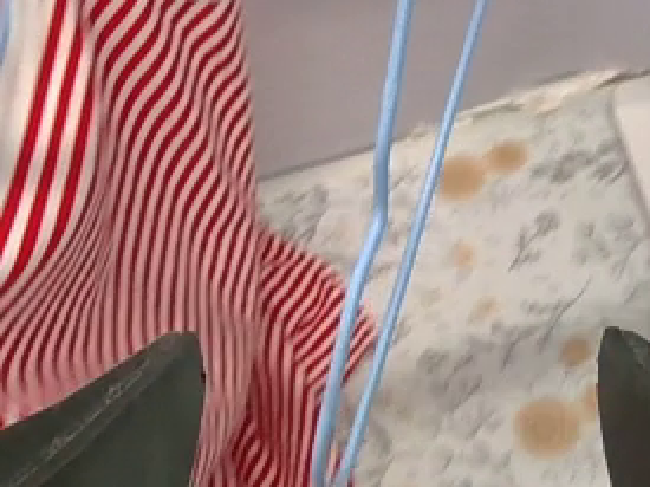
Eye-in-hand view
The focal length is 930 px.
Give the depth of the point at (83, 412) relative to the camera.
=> I'd estimate 109 mm.
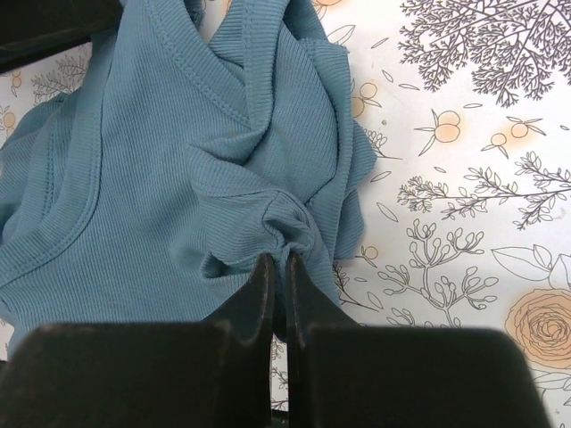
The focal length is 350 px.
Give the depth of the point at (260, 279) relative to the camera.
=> I'd estimate 111 mm.
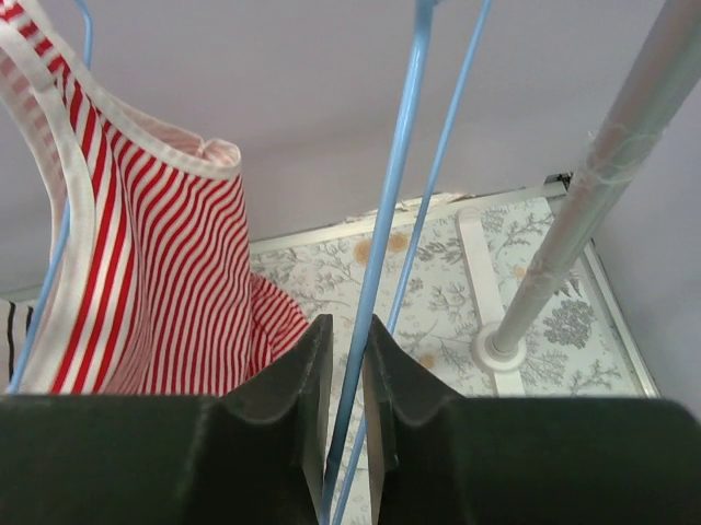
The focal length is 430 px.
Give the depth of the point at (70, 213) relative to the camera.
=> I'd estimate 238 mm.
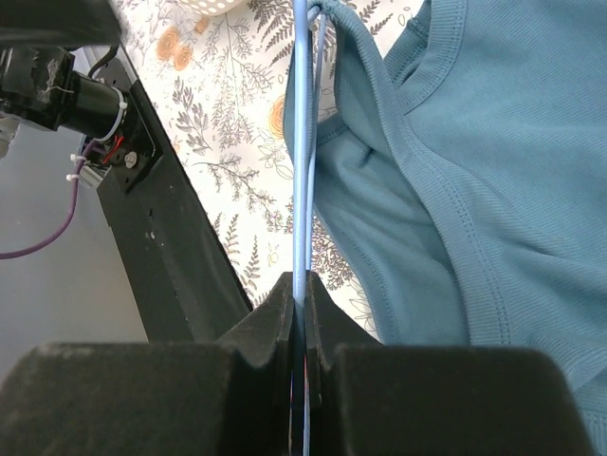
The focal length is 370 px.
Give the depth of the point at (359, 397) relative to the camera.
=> I'd estimate 31 mm.
